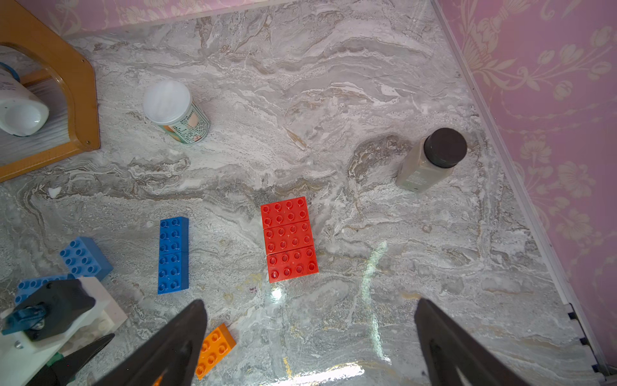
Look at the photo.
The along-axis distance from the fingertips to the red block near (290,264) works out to 15 cm.
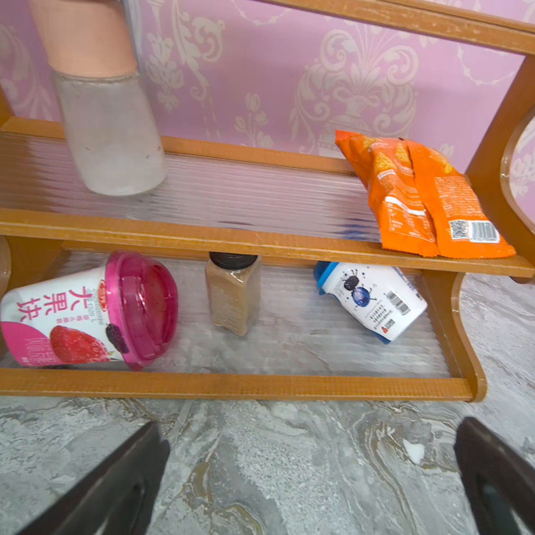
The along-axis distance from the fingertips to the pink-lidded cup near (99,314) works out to 13 cm.
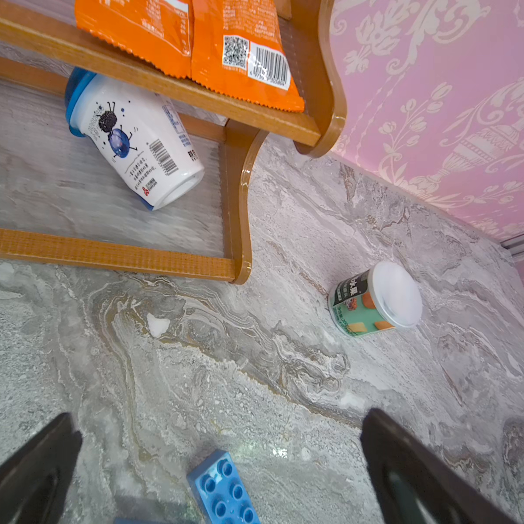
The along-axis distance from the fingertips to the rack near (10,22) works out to 9 cm.
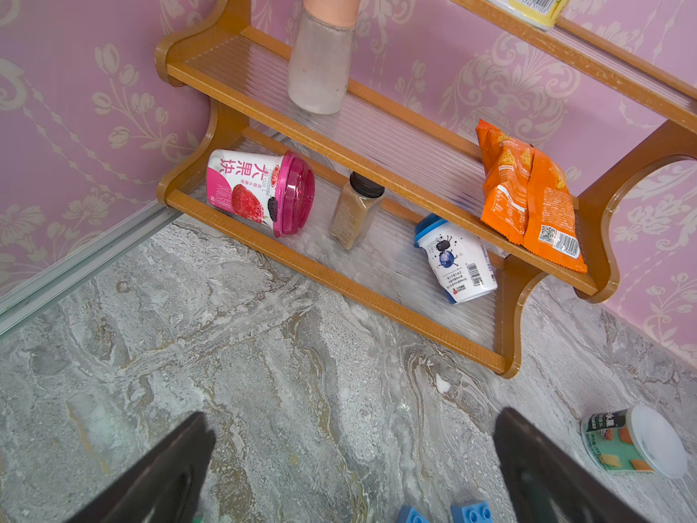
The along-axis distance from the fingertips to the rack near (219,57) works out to 32 cm.
